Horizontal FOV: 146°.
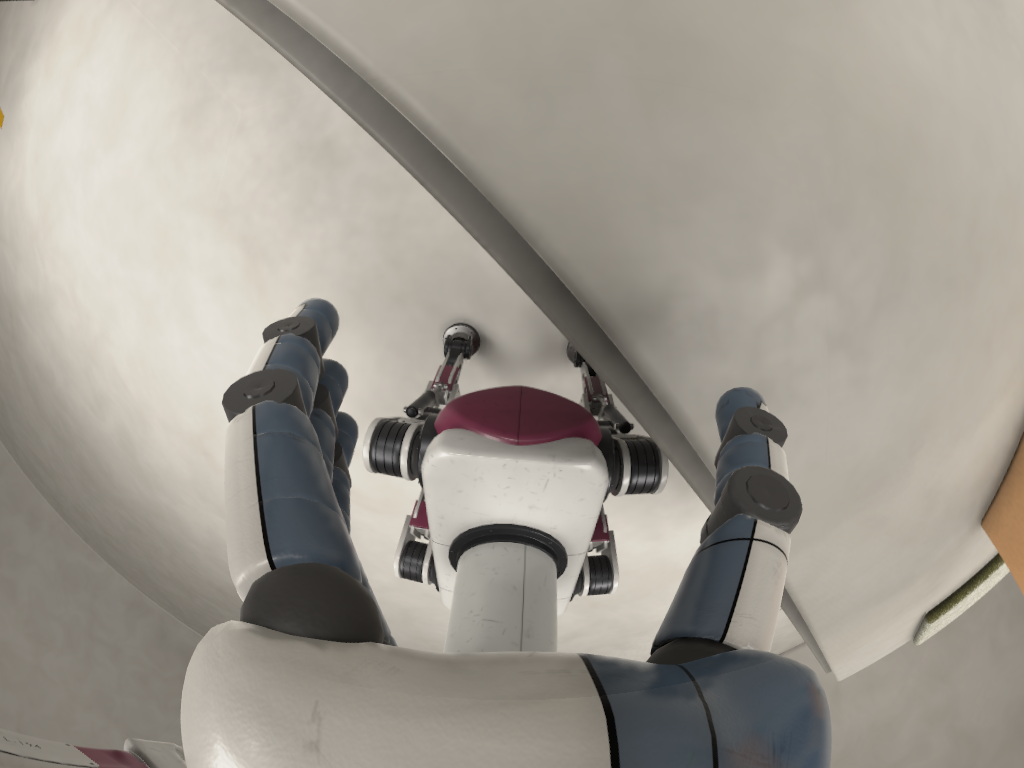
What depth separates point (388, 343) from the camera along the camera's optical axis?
1.055m

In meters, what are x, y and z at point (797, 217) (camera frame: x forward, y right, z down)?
(0.134, 0.124, -0.072)

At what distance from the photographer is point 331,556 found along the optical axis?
0.045m

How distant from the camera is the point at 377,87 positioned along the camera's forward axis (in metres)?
0.122

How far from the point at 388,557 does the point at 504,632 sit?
1.360 m

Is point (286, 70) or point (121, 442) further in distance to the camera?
point (121, 442)

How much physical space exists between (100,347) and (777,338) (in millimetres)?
2192

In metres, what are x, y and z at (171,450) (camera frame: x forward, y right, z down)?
(1.393, -1.595, 0.311)

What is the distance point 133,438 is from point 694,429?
7.766 ft

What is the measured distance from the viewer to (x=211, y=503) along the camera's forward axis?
1564 millimetres

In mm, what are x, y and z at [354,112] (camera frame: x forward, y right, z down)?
(159, -79, -136)

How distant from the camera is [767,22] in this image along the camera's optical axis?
90mm

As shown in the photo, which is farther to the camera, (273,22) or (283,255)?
(283,255)

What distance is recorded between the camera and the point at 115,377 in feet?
3.931

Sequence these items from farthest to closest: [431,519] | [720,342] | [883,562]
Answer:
[431,519] > [883,562] > [720,342]

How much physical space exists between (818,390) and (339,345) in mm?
1111

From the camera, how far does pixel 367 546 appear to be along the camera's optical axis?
157.3 cm

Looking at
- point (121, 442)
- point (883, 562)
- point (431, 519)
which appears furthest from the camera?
point (121, 442)

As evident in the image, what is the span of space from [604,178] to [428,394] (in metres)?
0.674

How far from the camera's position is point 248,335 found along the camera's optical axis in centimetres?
106.1

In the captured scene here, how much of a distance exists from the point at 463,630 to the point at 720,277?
0.497 m

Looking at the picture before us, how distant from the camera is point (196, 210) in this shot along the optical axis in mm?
849

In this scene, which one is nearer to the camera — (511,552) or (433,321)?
(511,552)
